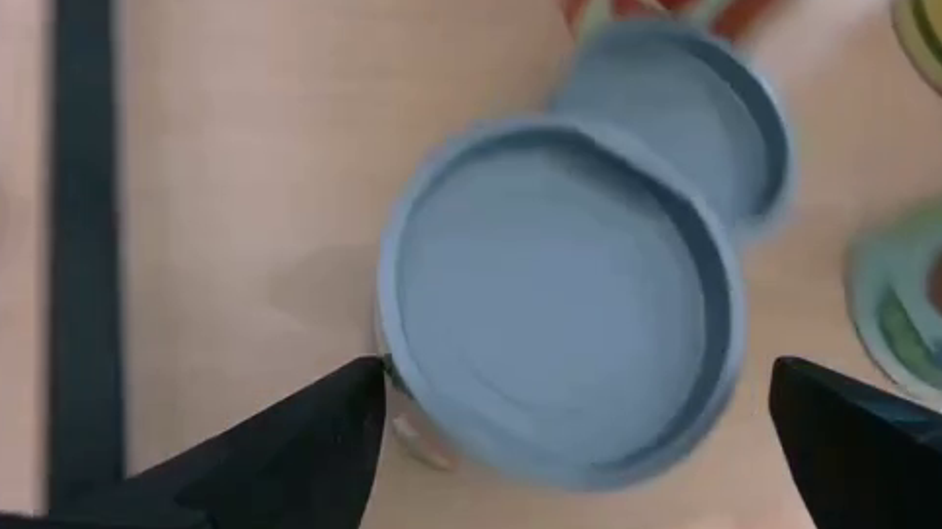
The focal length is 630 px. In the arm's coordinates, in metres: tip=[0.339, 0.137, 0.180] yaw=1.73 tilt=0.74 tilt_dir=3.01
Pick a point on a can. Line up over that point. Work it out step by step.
Can: pixel (562, 315)
Spot straight below the gripper: (588, 377)
Error right in the picture: about -0.007 m
Error up in the picture: about 0.009 m
Picture right, in the arm's axes = (cos(yaw), sin(yaw)) = (cos(1.73), sin(1.73)) = (-0.159, 0.987)
Picture up, in the arm's axes = (-sin(yaw), cos(yaw)) = (-0.987, -0.159)
Move = error right * picture right + error up * picture up = -0.007 * (-0.159, 0.987) + 0.009 * (-0.987, -0.159) = (-0.008, -0.008) m
Target = tip + move = (0.339, 0.137) + (-0.008, -0.008) = (0.331, 0.129) m
Distance to move = sqrt((-0.008)^2 + (-0.008)^2) = 0.011 m
Lined up before moving (within 0.02 m)? 0.011 < 0.02, so yes
